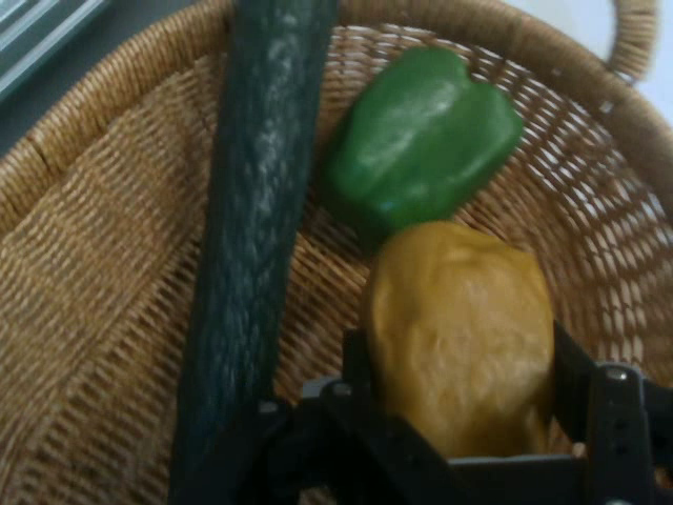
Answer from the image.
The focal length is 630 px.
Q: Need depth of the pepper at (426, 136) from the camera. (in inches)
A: Its depth is about 10.5 inches.
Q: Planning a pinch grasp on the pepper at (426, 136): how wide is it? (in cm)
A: I'd estimate 8.5 centimeters.
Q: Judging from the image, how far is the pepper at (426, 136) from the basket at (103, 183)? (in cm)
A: They're about 13.6 centimeters apart.
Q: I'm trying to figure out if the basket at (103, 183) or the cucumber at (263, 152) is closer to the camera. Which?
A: The cucumber is nearer the lens.
